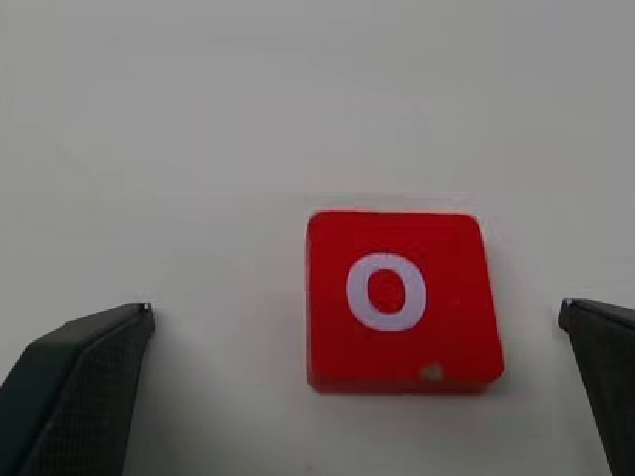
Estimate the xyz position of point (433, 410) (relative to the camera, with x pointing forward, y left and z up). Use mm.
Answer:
(99, -19, -28)

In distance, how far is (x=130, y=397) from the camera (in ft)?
0.264

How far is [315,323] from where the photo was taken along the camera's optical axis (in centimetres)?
9.4

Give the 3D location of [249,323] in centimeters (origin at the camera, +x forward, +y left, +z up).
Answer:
(10.3, 1.2, -1.5)

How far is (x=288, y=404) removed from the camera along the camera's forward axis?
0.097 meters

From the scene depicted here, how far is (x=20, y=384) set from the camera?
2.58 inches

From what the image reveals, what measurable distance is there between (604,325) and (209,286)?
0.062 m

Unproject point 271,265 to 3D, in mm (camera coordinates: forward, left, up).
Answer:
(108, 8, -5)

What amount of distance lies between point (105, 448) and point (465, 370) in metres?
0.053

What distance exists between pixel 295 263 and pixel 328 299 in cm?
1.6

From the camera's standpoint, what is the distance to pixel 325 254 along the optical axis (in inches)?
3.88

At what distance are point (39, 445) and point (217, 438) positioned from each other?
37 millimetres

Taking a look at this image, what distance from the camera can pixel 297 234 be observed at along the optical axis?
0.112m

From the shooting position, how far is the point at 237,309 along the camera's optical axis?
0.340ft

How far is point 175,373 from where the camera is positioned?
0.097 meters

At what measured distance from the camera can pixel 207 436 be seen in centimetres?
9.3

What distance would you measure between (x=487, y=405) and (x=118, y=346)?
5.9cm
